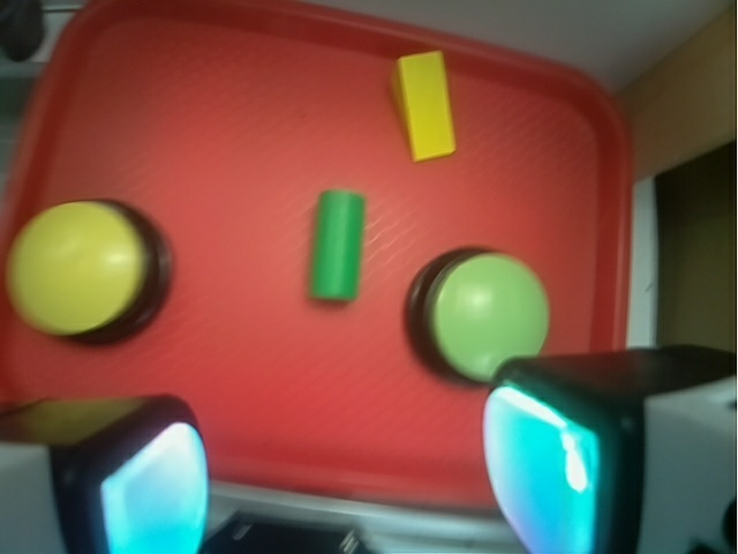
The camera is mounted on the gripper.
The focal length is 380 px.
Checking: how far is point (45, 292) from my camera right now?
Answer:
19.0 cm
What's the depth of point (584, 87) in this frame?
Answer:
26.8 cm
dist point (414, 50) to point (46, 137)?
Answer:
25.1 cm
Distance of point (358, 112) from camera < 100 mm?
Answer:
Nope
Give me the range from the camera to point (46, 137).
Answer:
22.6 cm
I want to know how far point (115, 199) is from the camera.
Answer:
23.0 cm
